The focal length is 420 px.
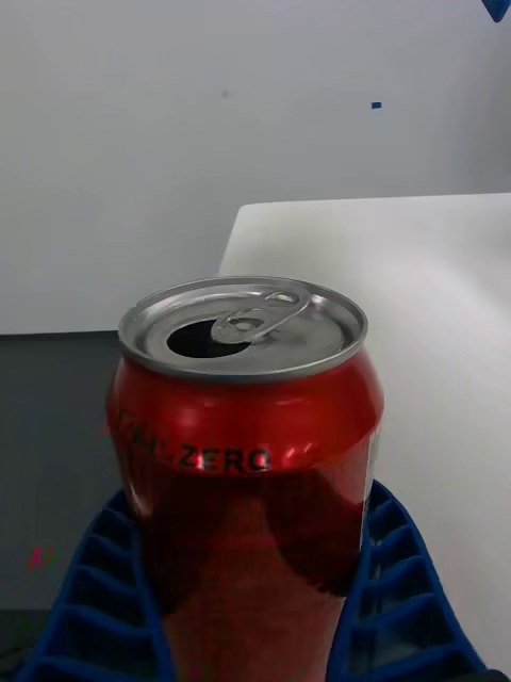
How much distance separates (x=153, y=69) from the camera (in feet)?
4.614

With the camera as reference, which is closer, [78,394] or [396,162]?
[396,162]

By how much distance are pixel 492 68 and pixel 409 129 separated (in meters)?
0.287

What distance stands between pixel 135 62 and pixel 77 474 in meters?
1.391

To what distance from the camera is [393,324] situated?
0.355m

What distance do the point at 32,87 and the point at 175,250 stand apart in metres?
0.752

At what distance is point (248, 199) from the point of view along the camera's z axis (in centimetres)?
163.5

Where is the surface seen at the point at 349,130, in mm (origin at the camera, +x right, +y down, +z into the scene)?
(348, -755, 1469)

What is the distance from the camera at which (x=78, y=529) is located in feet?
3.882

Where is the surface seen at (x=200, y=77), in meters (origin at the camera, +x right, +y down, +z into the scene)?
(-0.172, -0.909, 1.411)

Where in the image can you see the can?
(245, 458)

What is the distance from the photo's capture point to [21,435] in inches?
60.08

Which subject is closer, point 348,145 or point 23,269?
point 348,145

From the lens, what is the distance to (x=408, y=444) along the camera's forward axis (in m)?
0.235

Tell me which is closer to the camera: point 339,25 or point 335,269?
point 335,269

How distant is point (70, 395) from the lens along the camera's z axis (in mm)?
1712

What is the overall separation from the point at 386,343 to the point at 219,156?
142.5 cm

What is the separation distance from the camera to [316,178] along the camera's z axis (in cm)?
157.1
